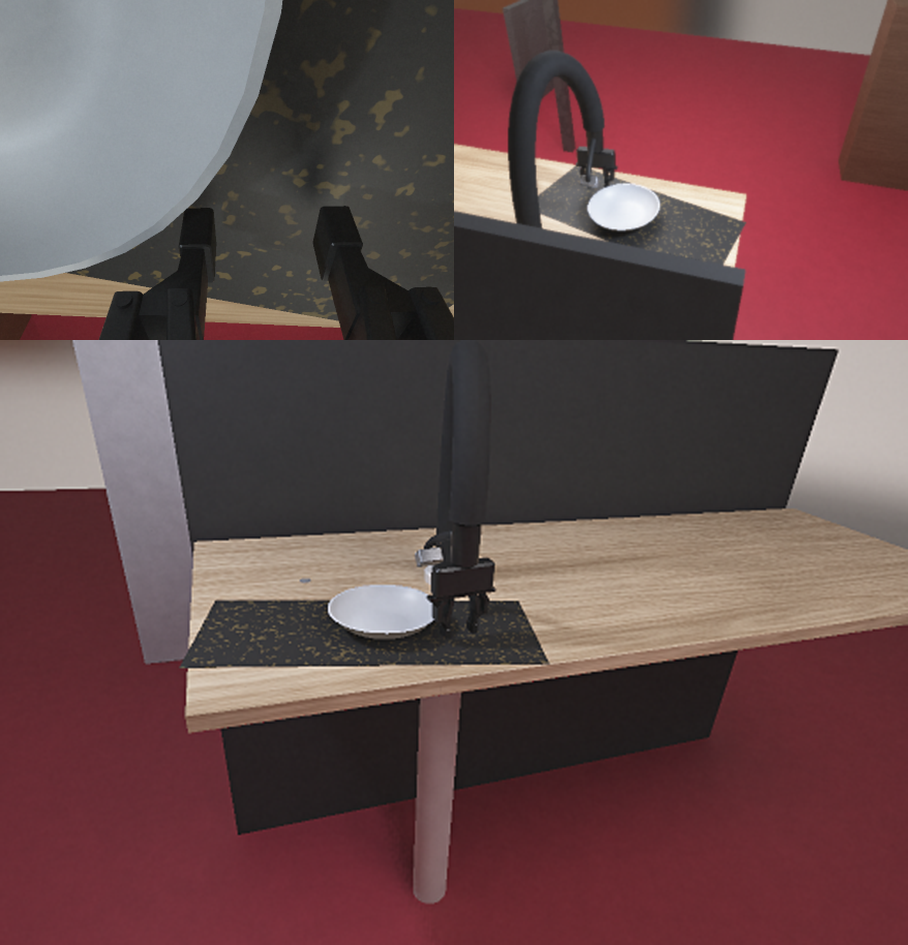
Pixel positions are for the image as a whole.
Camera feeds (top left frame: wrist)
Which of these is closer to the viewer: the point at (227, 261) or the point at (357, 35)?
The closer one is the point at (357, 35).
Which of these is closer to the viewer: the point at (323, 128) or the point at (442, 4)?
The closer one is the point at (442, 4).
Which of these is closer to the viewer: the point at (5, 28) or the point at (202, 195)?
The closer one is the point at (5, 28).
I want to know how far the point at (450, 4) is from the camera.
It's about 88 mm away.
